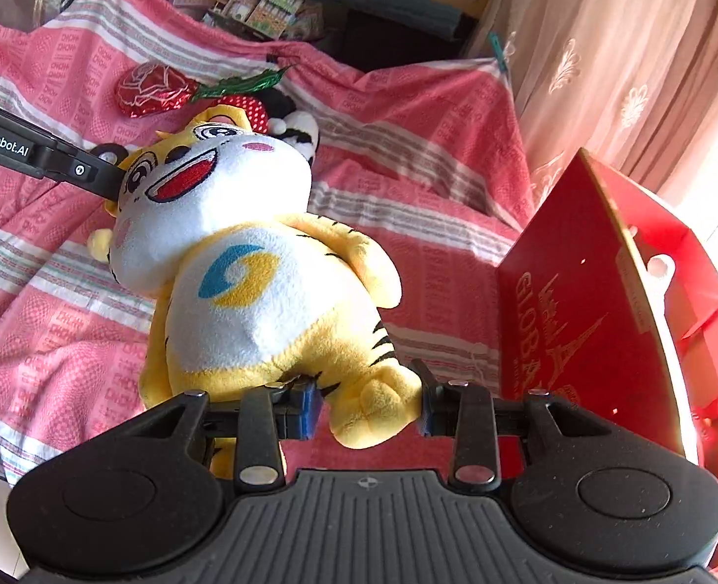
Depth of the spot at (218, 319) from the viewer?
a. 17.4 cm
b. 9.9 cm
b
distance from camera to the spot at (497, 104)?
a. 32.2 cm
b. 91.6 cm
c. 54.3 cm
c
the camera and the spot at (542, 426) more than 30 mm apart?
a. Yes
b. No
a
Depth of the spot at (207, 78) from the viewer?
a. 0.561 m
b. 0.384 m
a
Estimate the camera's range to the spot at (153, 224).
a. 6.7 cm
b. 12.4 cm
b
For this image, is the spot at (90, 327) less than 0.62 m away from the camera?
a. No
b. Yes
b
